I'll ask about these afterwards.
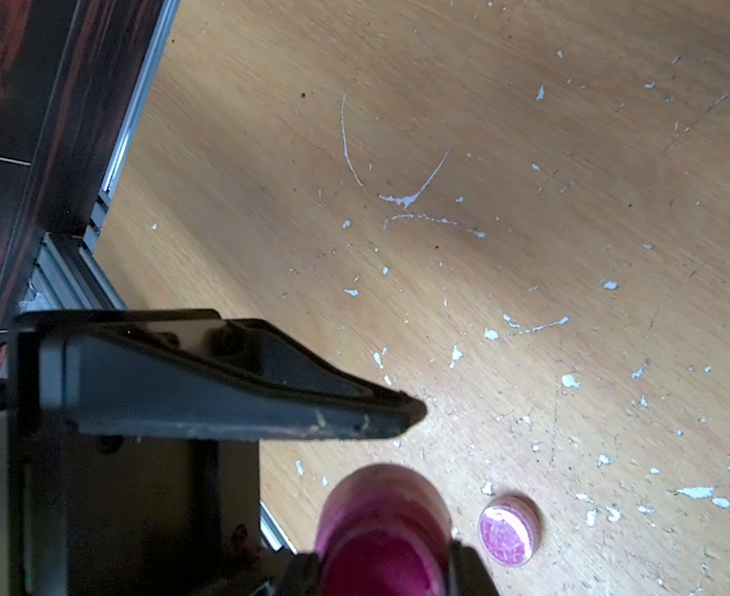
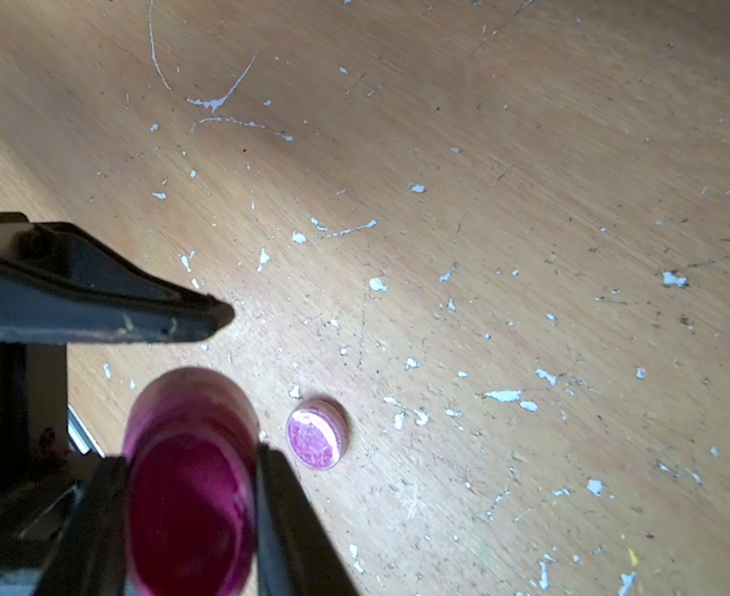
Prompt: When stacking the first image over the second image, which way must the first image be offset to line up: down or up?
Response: up

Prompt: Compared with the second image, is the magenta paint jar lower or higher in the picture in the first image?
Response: lower

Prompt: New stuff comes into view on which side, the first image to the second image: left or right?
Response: right

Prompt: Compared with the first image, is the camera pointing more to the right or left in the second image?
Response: right

